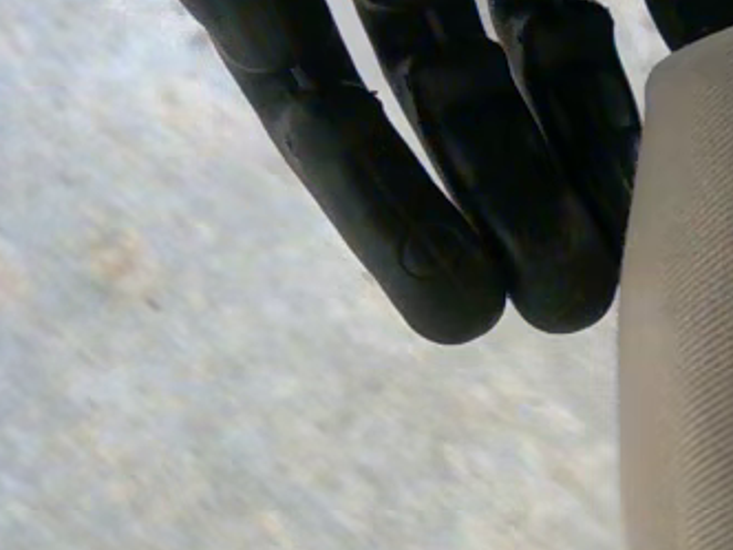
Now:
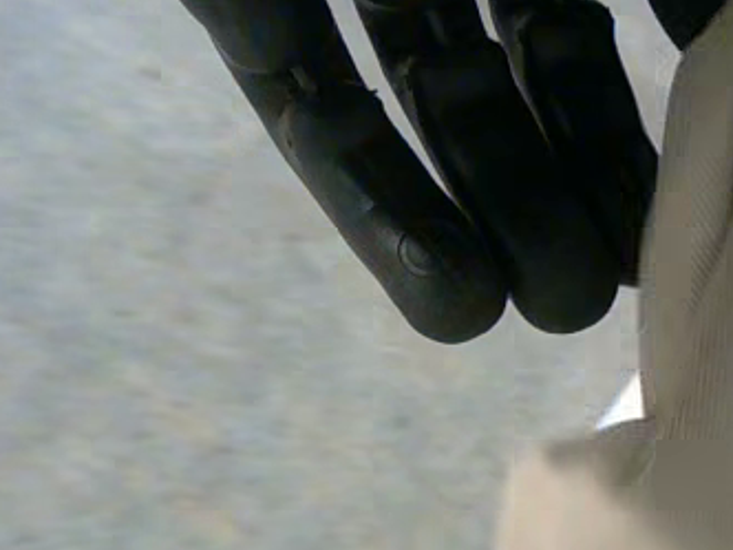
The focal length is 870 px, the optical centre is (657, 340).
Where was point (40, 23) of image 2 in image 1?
[302, 221]
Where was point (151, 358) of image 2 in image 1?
[289, 512]
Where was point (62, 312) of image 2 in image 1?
[234, 455]
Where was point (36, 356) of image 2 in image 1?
[200, 486]
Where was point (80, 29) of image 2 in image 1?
[330, 232]
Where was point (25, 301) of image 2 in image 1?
[209, 438]
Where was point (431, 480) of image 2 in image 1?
out of view
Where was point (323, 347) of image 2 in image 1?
[434, 540]
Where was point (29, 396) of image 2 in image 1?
[183, 518]
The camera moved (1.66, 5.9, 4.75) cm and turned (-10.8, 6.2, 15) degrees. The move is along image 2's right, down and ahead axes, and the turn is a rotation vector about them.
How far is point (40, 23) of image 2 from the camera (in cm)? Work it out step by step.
Same point in image 1: (302, 221)
Lens distortion: too large to triangulate
Depth by eye: about 43.0 cm
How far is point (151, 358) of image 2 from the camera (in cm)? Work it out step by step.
Same point in image 1: (289, 512)
Lens distortion: small
With the camera's turn undone = (289, 512) rotated by (10.8, -6.2, -15) degrees = (224, 455)
Parallax in y = 455 - 358 = 97 px
Pixels from centre = 455 - 340 = 115 px
Depth = (focal length * move down - pixels from centre * move ahead) / parallax = (870 * 5.9 - 115 * 4.75) / 97 = (5133 - 546.25) / 97 = 4586.75 / 97 = 47.3 cm
